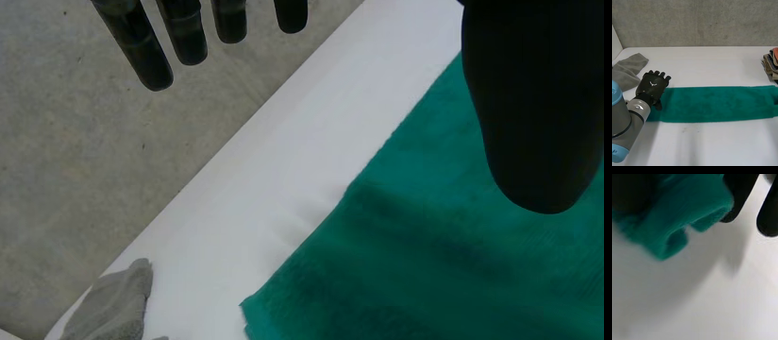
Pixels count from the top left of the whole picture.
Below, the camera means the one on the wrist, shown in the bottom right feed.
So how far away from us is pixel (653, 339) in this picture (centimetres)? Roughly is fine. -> Around 11 centimetres
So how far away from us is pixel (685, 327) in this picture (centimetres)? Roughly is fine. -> Around 12 centimetres
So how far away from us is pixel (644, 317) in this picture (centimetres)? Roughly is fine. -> Around 11 centimetres
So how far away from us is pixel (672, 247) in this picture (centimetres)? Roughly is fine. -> Around 12 centimetres
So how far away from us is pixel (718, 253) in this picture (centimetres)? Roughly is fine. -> Around 15 centimetres
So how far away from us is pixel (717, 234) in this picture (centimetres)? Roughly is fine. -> Around 16 centimetres
